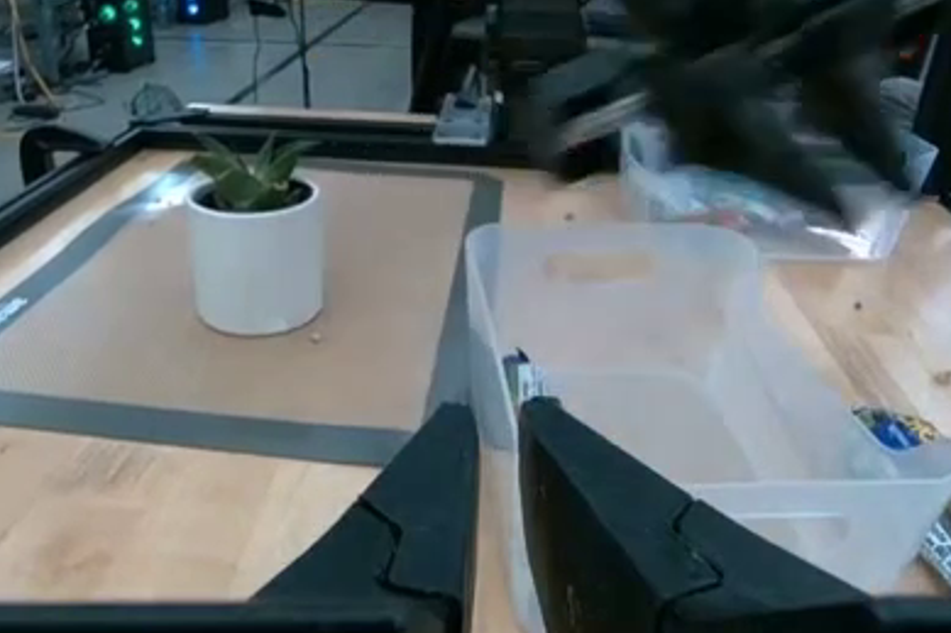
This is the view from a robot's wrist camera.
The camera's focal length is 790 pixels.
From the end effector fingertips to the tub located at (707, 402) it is 325 mm.
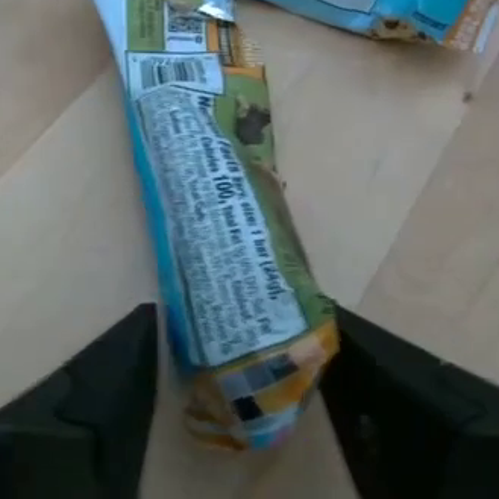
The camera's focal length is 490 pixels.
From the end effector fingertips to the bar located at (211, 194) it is 29 mm.
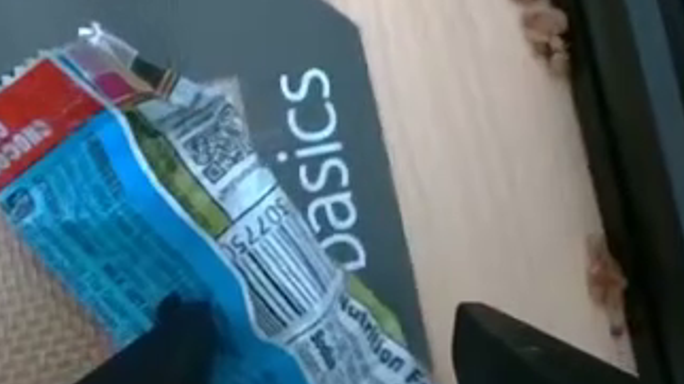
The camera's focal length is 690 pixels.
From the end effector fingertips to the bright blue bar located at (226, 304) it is 24 mm.
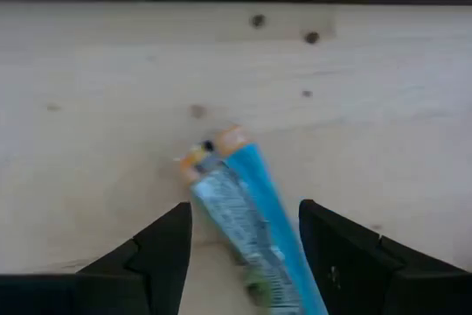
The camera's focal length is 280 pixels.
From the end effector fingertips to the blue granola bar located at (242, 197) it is 15 mm.
